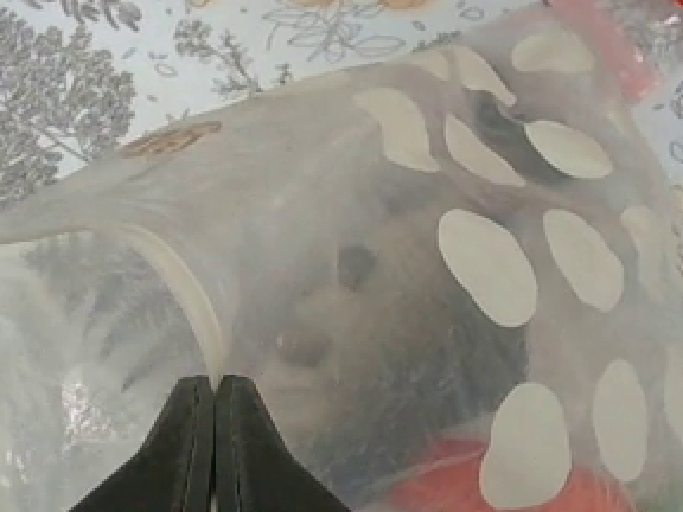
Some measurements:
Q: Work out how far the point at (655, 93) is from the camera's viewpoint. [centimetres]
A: Approximately 37.4 centimetres.
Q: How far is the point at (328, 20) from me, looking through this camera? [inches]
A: I'd say 16.0 inches.
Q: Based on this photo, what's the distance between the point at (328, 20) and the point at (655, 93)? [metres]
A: 0.135 metres or so.
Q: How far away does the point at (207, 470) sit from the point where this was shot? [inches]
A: Somewhere near 4.0 inches.
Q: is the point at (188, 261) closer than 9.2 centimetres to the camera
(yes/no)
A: no
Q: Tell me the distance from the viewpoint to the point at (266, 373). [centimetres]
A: Maybe 16.1 centimetres.
